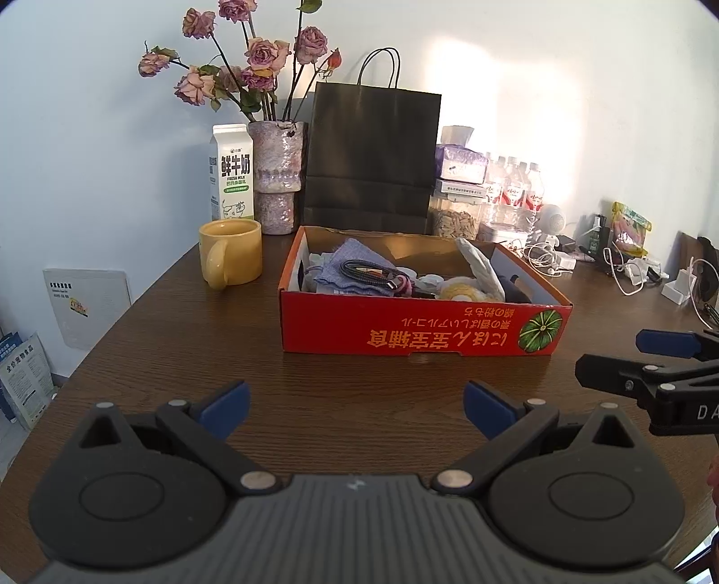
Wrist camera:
From where the camera sits, does the black paper bag seen at (373, 162) lie nearer than the dark wooden worktop seen at (180, 360)? Return a boolean.
False
Estimate the camera's range to the yellow mug seen at (232, 258). I need it in cm. A rough figure will do.
Approximately 44 centimetres
For this image, determine the depth of the shallow red cardboard box seen at (423, 328). I need it in cm. A rough figure will do.
Approximately 33 centimetres
dist the milk carton seen at (232, 173) to pixel (363, 330) (cm)? A rough figure will do.
Approximately 43 centimetres
Say the depth of pixel (363, 330). I need it in cm. A rough figure will do.
Approximately 33 centimetres
Distance to pixel (121, 141) exceeds distance to the milk carton seen at (232, 173) by how much (cm)? A rough figure will do.
Approximately 9 centimetres
Please give distance of the shallow red cardboard box seen at (423, 328) from the dark wooden worktop seen at (180, 360). I need it in cm. A rough figure will do.
Approximately 25 centimetres
Estimate how far from the lens pixel (314, 318) is. I need it in cm. A rough figure will do.
Approximately 31 centimetres
